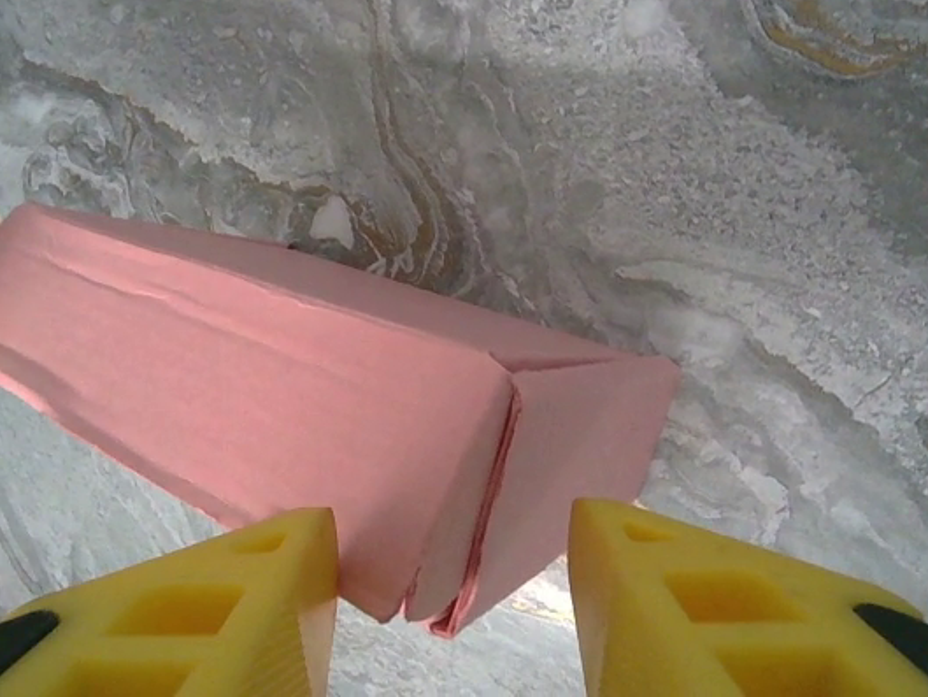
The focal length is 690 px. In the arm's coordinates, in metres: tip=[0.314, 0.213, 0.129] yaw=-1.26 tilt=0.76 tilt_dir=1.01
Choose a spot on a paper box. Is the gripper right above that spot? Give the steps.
Paper box: at (267, 380)
Spot straight below the gripper: (503, 515)
Offset right in the image ≈ -0.040 m
Offset up in the image ≈ 0.020 m
Image right, in the arm's axes = (cos(yaw), sin(yaw)) = (cos(-1.26), sin(-1.26)) = (0.306, -0.952)
Image up, in the arm's axes = (-sin(yaw), cos(yaw)) = (0.952, 0.306)
Move = offset right * image right + offset up * image up = -0.040 * (0.306, -0.952) + 0.020 * (0.952, 0.306) = (0.007, 0.044) m
Target = tip + move = (0.314, 0.213) + (0.007, 0.044) = (0.321, 0.257) m
Length of the move = sqrt(0.007^2 + 0.044^2) = 0.045 m
Lined up (within 0.02 m)? 0.045 >= 0.02, so no
